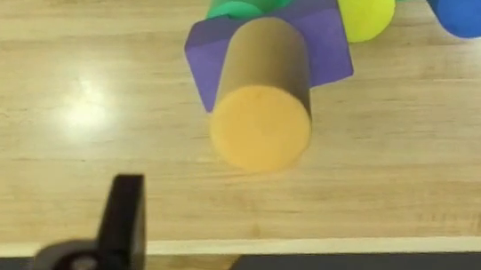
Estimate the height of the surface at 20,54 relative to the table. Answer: About 0 mm
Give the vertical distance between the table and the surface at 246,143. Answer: About 264 mm
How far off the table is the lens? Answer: About 471 mm
